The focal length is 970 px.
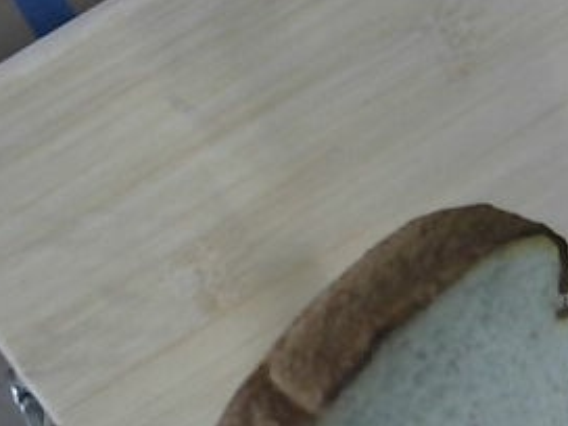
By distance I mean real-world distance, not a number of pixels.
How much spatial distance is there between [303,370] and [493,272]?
1.62 inches

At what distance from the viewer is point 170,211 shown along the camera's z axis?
0.696 ft

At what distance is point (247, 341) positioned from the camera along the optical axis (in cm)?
22.8

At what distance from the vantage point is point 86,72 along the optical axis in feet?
0.651

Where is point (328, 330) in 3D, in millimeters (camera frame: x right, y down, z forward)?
(7, 20, 162)

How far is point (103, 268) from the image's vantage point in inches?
8.33

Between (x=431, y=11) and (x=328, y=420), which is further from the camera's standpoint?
(x=431, y=11)

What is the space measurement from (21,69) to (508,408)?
0.121 meters

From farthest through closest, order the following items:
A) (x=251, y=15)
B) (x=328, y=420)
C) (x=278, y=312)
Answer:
1. (x=278, y=312)
2. (x=251, y=15)
3. (x=328, y=420)

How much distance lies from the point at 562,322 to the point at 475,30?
0.068 m

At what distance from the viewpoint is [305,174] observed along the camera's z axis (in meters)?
0.219

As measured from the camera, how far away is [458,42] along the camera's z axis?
222 millimetres

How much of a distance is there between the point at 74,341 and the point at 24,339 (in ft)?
0.037

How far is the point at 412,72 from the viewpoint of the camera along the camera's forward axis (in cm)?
22.0

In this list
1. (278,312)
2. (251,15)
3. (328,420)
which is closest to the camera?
(328,420)

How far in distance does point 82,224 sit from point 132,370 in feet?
0.125

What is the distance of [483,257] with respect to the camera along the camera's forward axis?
0.564ft

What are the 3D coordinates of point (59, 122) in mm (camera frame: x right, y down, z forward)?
(-47, -19, 200)

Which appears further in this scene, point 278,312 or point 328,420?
point 278,312

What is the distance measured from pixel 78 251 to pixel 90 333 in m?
0.020

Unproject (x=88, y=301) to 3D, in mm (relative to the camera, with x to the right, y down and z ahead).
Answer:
(-44, 20, 213)

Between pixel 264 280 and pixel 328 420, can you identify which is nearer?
pixel 328 420

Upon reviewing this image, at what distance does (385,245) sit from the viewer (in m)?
0.178
